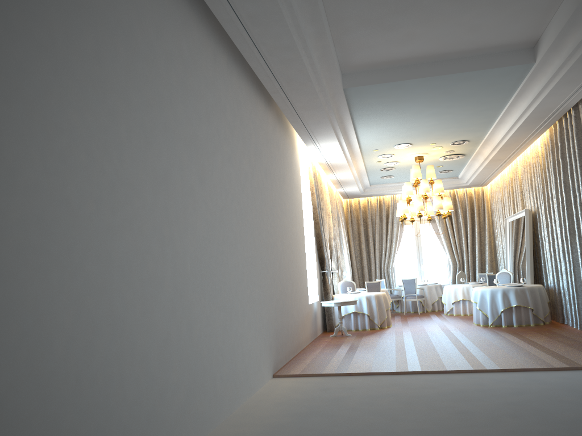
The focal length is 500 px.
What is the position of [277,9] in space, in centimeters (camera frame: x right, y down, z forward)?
(-14, -212, 514)

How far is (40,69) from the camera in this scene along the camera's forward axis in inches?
108

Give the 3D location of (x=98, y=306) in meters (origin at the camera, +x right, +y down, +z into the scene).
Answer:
(-1.18, 0.54, 3.09)

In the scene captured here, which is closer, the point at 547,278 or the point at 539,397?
the point at 539,397

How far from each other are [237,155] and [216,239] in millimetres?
1431

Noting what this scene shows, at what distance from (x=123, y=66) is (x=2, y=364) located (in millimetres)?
2220

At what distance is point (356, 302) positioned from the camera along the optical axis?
11.1m

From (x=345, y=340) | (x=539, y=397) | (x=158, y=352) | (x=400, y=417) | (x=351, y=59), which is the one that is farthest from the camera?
(x=345, y=340)

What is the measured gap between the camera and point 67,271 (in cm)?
283

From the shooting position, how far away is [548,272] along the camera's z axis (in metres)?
11.7

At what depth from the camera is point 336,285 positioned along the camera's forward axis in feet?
47.8

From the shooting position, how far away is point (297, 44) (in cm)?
598

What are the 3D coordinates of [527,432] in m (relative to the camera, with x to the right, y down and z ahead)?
(1.93, 1.76, 4.12)

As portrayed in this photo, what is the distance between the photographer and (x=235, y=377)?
5487 mm

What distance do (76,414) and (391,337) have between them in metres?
8.29

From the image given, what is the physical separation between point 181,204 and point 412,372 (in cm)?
407

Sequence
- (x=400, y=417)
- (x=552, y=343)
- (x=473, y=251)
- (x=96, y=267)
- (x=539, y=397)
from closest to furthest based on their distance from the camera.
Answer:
(x=96, y=267) → (x=400, y=417) → (x=539, y=397) → (x=552, y=343) → (x=473, y=251)

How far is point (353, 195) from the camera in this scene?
57.8 ft

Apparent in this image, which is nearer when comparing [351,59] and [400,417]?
[400,417]

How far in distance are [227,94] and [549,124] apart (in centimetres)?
717

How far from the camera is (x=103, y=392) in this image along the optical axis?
307cm

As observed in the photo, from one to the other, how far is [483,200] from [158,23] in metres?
15.5

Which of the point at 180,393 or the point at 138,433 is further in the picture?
the point at 180,393
